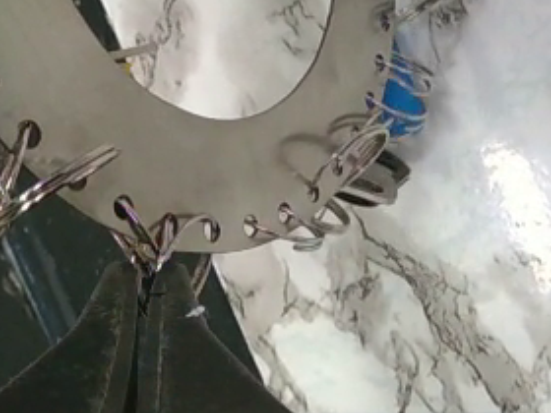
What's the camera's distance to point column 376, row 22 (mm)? The estimated depth of point column 376, row 22 from the camera is 195mm.
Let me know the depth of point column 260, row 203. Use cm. From the lens, point column 260, row 203 is about 16.6cm away.
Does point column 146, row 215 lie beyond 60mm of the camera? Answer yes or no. yes
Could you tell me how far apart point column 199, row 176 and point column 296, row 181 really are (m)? The distance separating point column 199, row 176 and point column 296, row 181 is roughly 0.028m.
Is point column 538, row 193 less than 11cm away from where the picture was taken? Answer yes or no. no
